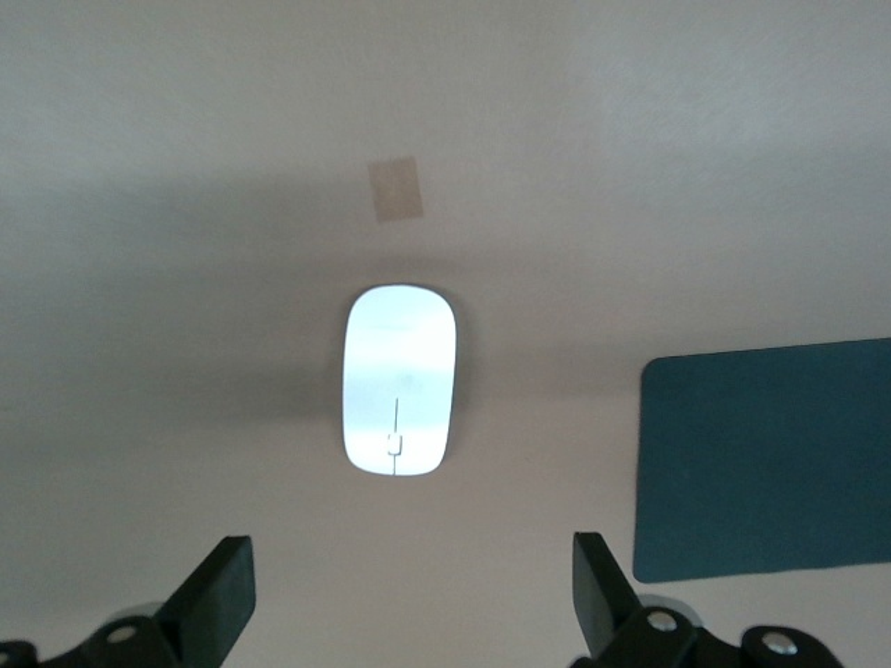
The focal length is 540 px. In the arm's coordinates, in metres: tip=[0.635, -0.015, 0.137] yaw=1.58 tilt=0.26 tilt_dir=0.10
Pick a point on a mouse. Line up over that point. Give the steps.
Mouse: pixel (400, 341)
Spot straight below the gripper: (424, 372)
Error right in the picture: about -0.013 m
Error up in the picture: about 0.017 m
Picture right, in the arm's axes = (cos(yaw), sin(yaw)) = (cos(1.58), sin(1.58)) = (-0.009, 1.000)
Picture up, in the arm's axes = (-sin(yaw), cos(yaw)) = (-1.000, -0.009)
Move = error right * picture right + error up * picture up = -0.013 * (-0.009, 1.000) + 0.017 * (-1.000, -0.009) = (-0.017, -0.013) m
Goal = tip + move = (0.635, -0.015) + (-0.017, -0.013) = (0.618, -0.028) m
Distance to move = sqrt((-0.017)^2 + (-0.013)^2) = 0.021 m
Already lined up (within 0.02 m)? 0.021 >= 0.02, so no
